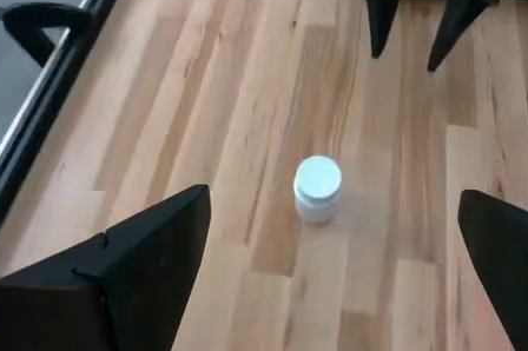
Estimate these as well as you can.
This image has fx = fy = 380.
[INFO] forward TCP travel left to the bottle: 17 centimetres
